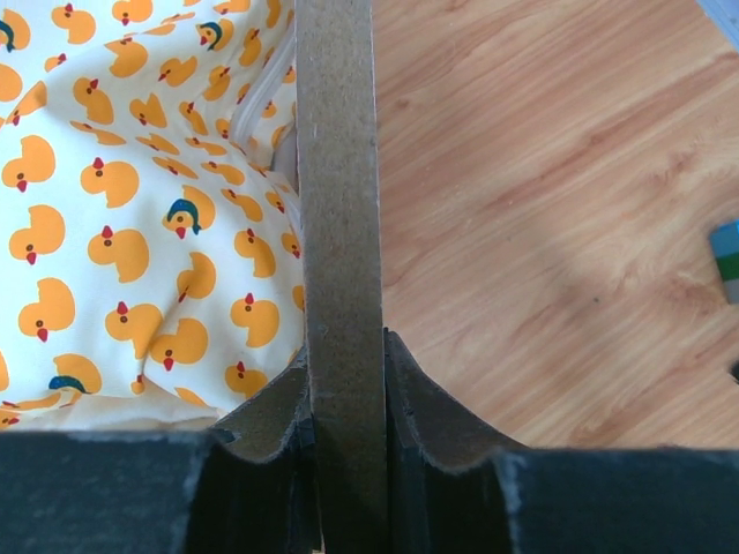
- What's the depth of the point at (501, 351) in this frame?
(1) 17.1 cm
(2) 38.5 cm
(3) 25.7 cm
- 2
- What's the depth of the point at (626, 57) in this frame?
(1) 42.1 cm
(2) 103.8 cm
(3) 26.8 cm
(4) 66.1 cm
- 1
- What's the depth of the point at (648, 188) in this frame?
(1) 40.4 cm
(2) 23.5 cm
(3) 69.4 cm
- 1
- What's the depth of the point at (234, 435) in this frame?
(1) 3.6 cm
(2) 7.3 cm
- 2
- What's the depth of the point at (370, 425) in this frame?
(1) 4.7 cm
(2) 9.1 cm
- 2
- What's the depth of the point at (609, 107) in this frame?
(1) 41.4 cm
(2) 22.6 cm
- 1
